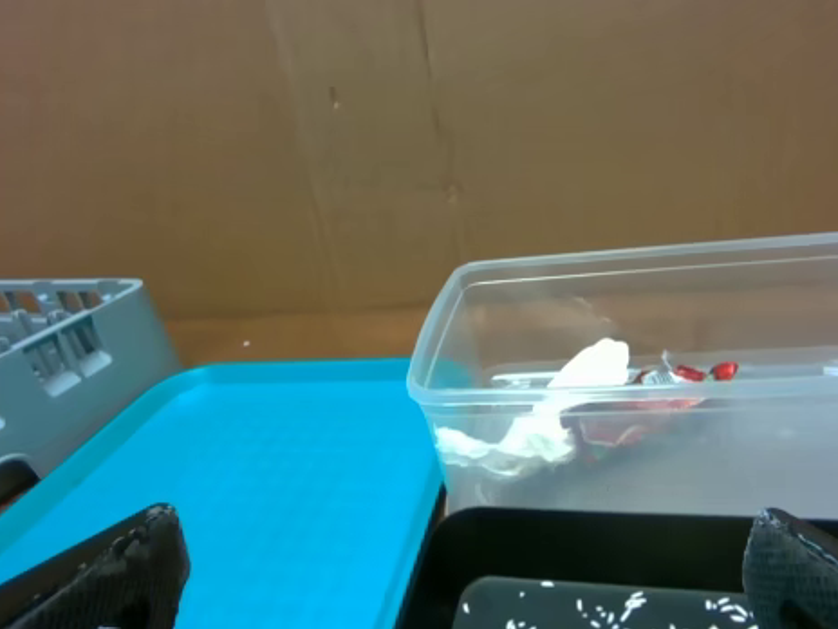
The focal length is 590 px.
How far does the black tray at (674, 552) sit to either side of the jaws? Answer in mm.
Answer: 101 millimetres to the right
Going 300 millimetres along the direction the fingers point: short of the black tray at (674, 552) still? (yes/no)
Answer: no
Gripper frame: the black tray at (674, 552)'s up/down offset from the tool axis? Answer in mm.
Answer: 146 millimetres down
